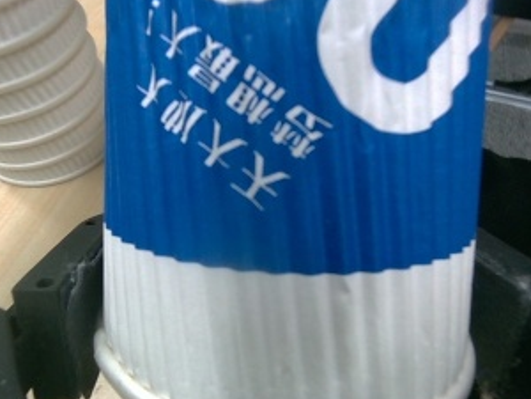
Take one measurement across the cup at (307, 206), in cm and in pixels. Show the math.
Physical size ≈ 5.8 cm
Opposite edges: (104, 199), (476, 213)
Apparent size = √((476 - 104)² + (213 - 199)²) = 372 px
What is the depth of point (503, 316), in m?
0.067
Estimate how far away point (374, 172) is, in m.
0.049
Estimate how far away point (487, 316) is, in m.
0.070
